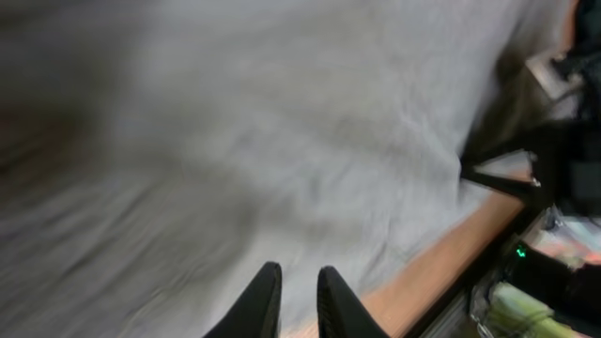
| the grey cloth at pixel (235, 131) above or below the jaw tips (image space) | Above |
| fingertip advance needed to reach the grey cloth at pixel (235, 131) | 7 centimeters |
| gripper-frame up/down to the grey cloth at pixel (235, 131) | Up: 2 centimeters |
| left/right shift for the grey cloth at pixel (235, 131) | Left: 3 centimeters |
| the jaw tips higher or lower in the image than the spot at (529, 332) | Higher |
